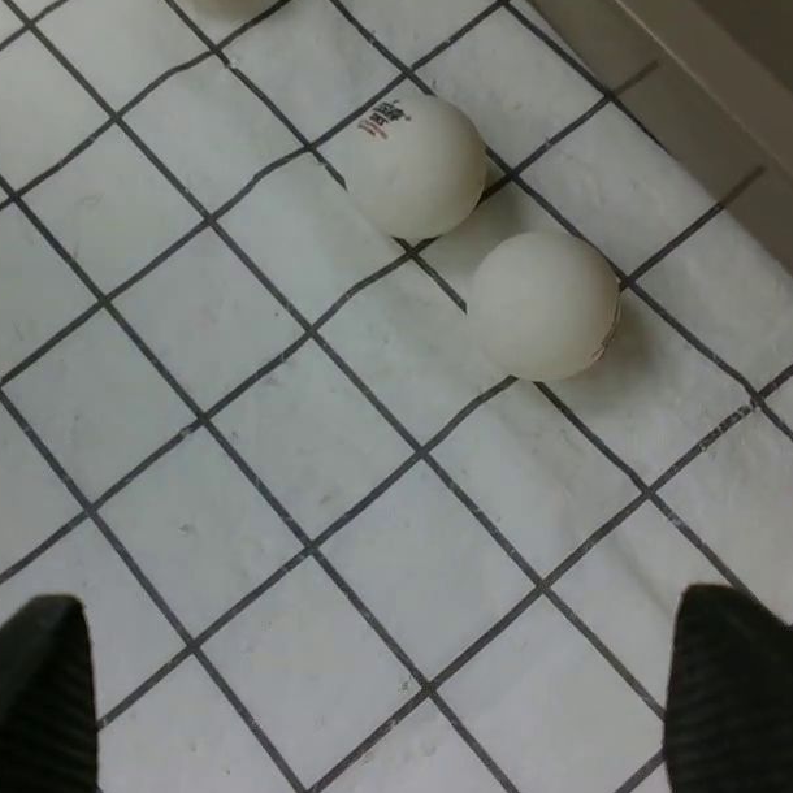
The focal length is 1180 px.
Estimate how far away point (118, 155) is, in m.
0.363
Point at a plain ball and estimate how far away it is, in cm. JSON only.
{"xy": [547, 284], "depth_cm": 30.0}
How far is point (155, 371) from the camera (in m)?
0.336
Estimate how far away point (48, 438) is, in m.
0.331
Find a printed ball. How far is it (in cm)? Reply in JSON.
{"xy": [414, 170], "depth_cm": 31.5}
